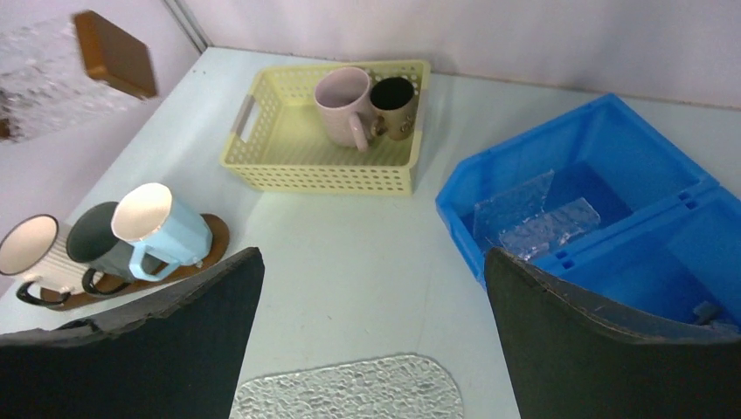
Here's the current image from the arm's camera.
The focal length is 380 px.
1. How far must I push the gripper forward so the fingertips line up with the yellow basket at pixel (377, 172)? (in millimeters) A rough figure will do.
278
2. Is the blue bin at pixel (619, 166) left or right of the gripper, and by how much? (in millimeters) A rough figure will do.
right by 305
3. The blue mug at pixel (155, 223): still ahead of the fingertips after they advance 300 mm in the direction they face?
No.
